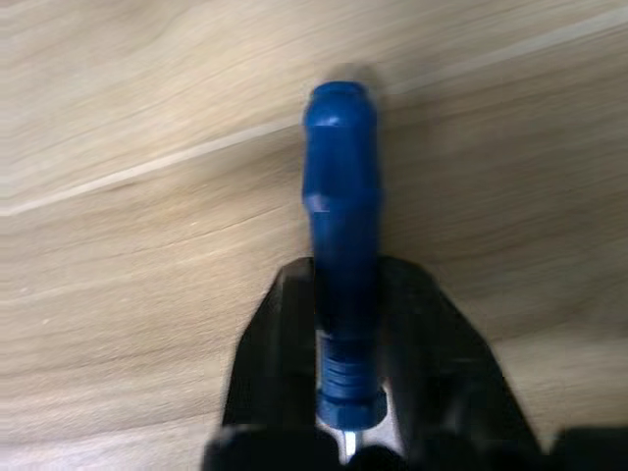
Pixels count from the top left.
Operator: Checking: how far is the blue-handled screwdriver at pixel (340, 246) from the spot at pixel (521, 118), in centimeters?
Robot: 6.1 cm.
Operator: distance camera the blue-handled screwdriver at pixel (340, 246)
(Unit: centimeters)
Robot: 9.1 cm.
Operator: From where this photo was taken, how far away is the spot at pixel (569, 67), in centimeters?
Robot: 9.9 cm.
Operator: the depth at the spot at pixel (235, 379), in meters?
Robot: 0.067 m.
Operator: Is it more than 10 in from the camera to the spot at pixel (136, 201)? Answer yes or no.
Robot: No.
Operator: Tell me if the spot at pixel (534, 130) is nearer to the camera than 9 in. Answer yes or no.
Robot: Yes.
